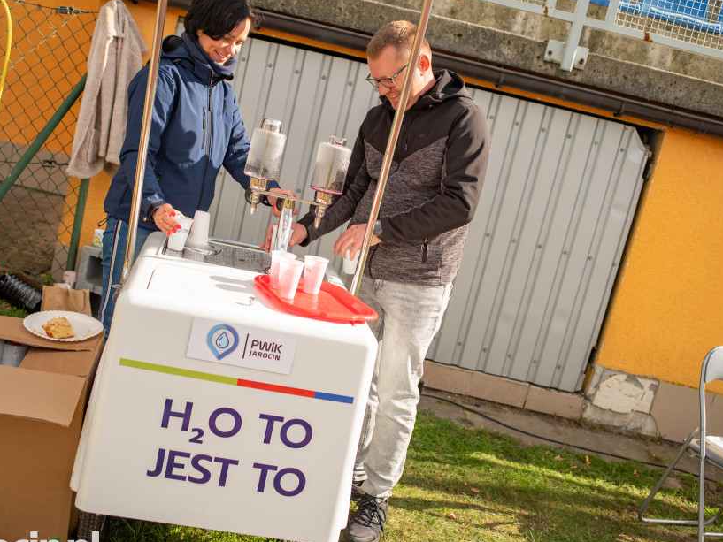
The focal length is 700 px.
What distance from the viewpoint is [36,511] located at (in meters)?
2.20

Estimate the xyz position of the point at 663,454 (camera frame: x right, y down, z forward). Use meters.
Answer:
(2.01, 1.23, 4.67)

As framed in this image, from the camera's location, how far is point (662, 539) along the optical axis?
3.45 metres

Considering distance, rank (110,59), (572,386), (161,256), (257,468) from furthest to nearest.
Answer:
(572,386)
(110,59)
(161,256)
(257,468)

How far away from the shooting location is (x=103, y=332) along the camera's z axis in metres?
2.75

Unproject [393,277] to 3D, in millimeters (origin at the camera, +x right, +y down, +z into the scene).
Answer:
(121, 24, 2655)

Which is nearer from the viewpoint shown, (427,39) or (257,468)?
(257,468)

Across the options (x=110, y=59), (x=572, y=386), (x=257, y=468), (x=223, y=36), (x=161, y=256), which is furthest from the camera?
(x=572, y=386)

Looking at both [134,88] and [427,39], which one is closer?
[134,88]

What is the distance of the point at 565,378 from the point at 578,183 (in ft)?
4.42

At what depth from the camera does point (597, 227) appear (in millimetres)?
4741

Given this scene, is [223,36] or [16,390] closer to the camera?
[16,390]

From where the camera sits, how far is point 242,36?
8.68 feet

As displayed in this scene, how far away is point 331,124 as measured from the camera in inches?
182

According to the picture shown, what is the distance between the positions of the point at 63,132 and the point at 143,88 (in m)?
3.79

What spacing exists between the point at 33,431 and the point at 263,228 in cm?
269

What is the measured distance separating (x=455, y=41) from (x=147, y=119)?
9.44 feet

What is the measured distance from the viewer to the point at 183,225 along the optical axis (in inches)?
91.7

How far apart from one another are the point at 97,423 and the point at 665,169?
4080 mm

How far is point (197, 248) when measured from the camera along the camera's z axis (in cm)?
248

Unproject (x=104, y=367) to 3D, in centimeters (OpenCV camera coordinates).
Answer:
(-66, 25, 178)

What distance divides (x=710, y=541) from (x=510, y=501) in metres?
1.06

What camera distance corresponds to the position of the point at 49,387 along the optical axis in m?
2.21
